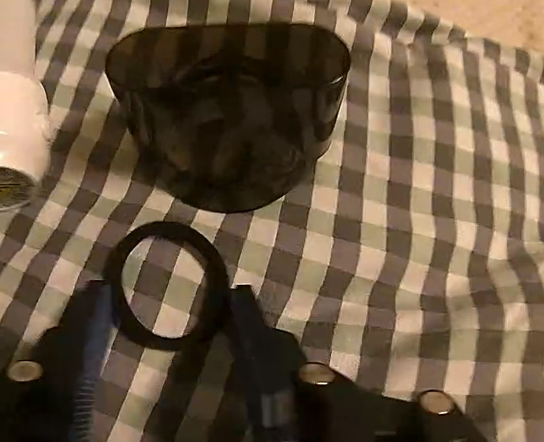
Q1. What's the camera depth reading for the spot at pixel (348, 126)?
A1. 15.6 cm

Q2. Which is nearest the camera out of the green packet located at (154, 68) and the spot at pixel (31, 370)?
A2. not in this picture

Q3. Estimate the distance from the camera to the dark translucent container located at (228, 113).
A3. 11.6 cm

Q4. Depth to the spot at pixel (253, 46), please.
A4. 11.1 cm

